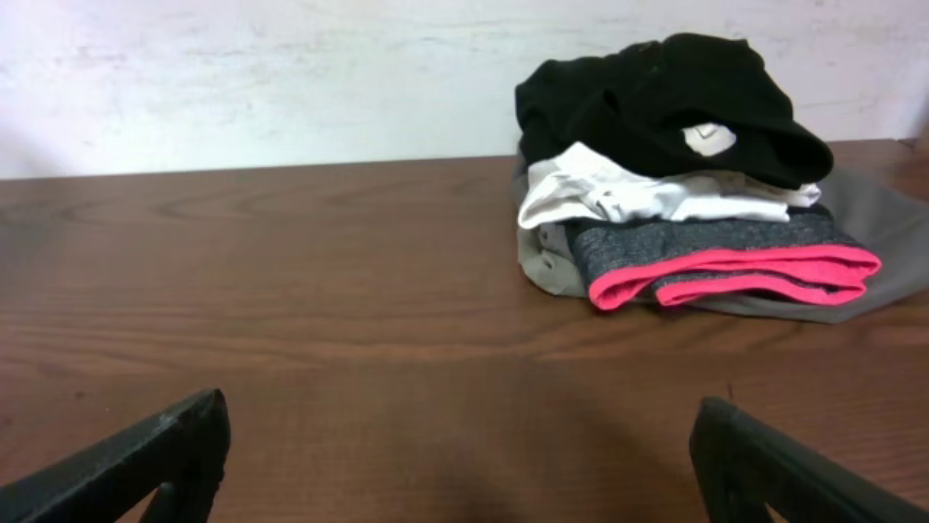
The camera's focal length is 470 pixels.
> Robot: what's my move to the dark cloth at (x=614, y=102) in my own frame, on all axes?
(A) right by 0.10m; up by 0.04m; forward by 0.26m
(B) left by 0.10m; up by 0.04m; forward by 0.26m
(C) right by 0.10m; down by 0.04m; forward by 0.26m
(D) left by 0.10m; down by 0.04m; forward by 0.26m
(A)
